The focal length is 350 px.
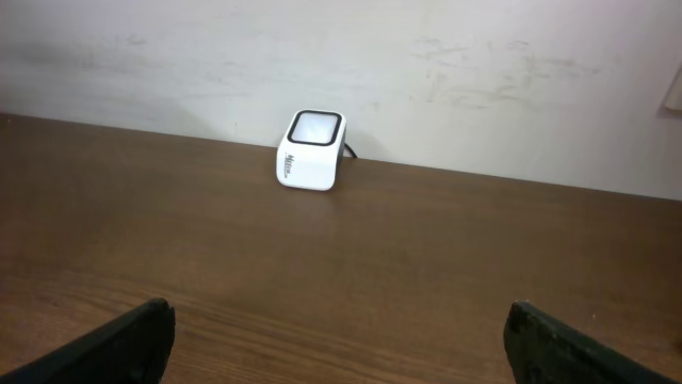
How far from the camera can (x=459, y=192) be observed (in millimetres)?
540

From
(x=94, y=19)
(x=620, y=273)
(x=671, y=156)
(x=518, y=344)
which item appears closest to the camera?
(x=518, y=344)

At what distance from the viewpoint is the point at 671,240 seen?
449 millimetres

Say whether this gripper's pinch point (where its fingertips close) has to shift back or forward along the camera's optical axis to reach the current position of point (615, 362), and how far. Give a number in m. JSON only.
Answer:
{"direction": "back", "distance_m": 0.033}

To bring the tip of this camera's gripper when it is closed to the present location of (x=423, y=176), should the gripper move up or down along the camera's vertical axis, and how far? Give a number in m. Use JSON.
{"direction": "up", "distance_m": 0.059}

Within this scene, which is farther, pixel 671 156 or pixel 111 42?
pixel 111 42

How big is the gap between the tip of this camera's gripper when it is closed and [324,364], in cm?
20.6

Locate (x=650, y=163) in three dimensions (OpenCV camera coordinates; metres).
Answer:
(0.491, -0.042, 0.538)

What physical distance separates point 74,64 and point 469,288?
0.82m

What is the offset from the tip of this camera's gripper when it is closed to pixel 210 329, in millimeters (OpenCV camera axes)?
(-110, 85, 202)

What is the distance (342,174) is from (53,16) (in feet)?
2.06

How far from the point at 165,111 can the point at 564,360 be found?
75.7 centimetres

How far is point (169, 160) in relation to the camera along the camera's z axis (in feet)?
1.96

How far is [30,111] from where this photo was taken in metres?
0.77

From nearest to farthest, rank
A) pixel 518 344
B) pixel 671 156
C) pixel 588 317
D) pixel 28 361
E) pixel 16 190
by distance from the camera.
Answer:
1. pixel 518 344
2. pixel 28 361
3. pixel 588 317
4. pixel 16 190
5. pixel 671 156

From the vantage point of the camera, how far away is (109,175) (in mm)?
540

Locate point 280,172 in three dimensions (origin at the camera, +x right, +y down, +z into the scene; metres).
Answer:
(-0.085, -0.028, 0.518)

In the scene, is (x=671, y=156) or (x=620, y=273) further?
(x=671, y=156)

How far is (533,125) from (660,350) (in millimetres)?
353

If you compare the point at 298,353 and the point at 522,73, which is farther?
the point at 522,73

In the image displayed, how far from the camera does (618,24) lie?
1.540ft

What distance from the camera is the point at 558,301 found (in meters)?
0.34

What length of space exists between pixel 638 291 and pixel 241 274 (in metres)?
0.42

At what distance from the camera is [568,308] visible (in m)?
0.34

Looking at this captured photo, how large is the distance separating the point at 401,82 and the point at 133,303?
47.7cm

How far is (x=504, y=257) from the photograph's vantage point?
1.315ft

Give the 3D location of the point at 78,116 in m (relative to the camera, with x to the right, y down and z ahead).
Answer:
(-0.562, -0.160, 0.741)
